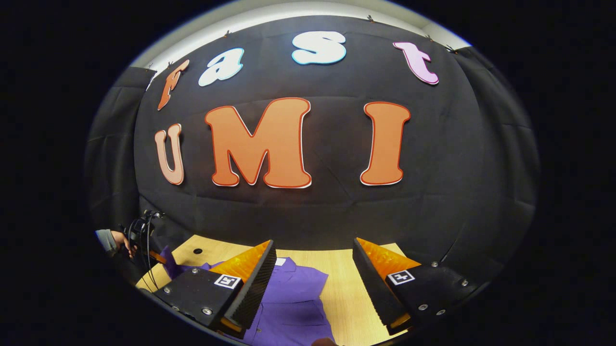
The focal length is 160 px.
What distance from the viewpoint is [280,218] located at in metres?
0.535

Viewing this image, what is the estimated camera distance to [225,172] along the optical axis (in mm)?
466

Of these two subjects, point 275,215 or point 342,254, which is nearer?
point 275,215

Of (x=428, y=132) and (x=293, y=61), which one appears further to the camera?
(x=428, y=132)

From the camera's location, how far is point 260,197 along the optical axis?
1.635 feet

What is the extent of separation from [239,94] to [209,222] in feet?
2.029

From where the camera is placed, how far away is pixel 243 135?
1.375 feet

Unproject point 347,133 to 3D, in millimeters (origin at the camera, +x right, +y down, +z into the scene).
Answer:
(109, -139, 413)

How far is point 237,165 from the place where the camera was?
1.488 feet

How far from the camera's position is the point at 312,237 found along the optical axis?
57.4 cm

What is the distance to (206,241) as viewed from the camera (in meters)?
0.620

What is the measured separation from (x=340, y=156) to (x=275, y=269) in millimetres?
525

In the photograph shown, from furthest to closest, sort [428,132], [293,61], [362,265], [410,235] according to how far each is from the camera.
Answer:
[410,235] > [428,132] > [293,61] > [362,265]

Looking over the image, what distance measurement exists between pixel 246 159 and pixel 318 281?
0.524 m

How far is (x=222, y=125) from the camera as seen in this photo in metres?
0.412

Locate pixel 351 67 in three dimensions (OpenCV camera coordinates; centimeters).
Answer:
(12.8, -37.6, 33.7)

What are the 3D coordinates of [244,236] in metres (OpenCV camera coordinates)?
(-0.286, 0.296, 0.594)

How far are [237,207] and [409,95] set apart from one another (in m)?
0.750

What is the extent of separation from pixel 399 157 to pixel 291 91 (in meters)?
0.401

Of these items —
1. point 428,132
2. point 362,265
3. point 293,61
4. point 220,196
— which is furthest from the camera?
point 220,196

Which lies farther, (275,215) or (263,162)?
(275,215)

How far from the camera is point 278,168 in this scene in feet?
1.479

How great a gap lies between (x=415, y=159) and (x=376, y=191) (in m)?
0.189
